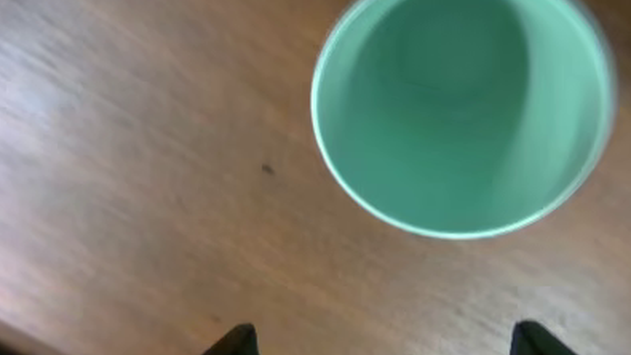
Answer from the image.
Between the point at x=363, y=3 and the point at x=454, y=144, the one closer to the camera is the point at x=363, y=3.
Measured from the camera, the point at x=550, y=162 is 15 cm away.
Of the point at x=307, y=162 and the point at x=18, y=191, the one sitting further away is the point at x=18, y=191.
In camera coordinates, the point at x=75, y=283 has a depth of 30 cm.
